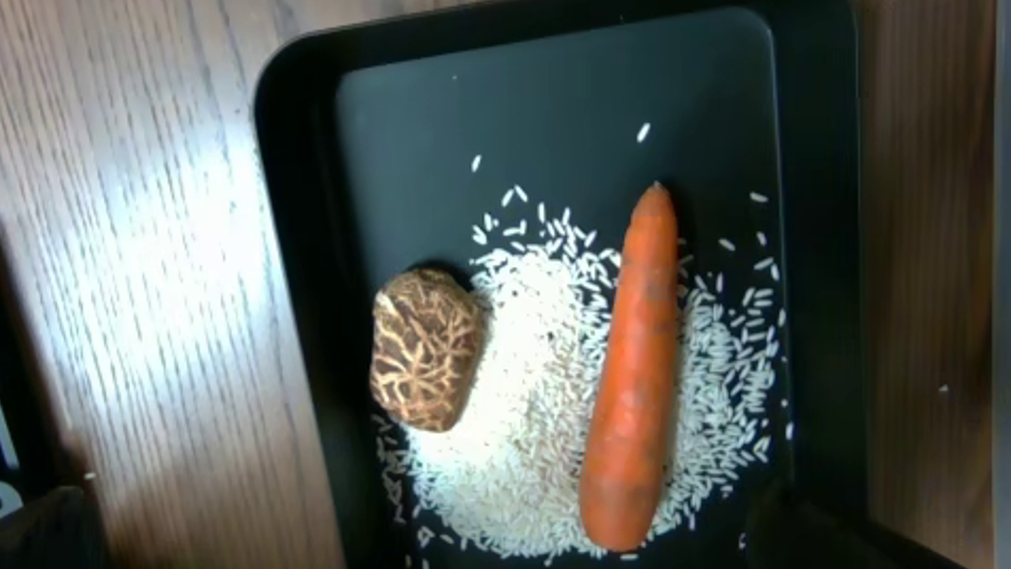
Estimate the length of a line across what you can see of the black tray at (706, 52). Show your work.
Physical size ≈ 18.8 cm
Edge pixels: (310, 381), (858, 282)
Size in pixels = √((858 − 310)² + (381 − 282)²) = 557 px
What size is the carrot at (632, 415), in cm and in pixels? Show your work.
Physical size ≈ 12.9 cm
Edge pixels: (608, 549), (672, 207)
Size in pixels = √((672 − 608)² + (549 − 207)²) = 348 px
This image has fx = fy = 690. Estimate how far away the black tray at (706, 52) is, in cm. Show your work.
Distance from the camera = focal length × physical size ÷ size in pixels = 690 × 18.8 ÷ 557 = 23.3 cm
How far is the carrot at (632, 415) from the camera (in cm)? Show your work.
Distance from the camera = focal length × physical size ÷ size in pixels = 690 × 12.9 ÷ 348 = 25.6 cm
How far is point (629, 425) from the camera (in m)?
0.248
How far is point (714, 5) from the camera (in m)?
0.231
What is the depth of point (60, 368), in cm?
31.0
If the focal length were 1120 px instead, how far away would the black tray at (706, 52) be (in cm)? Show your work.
Distance from the camera = focal length × physical size ÷ size in pixels = 1120 × 18.8 ÷ 557 = 37.8 cm
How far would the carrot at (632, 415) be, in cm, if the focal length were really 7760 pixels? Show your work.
Distance from the camera = focal length × physical size ÷ size in pixels = 7760 × 12.9 ÷ 348 = 287.7 cm
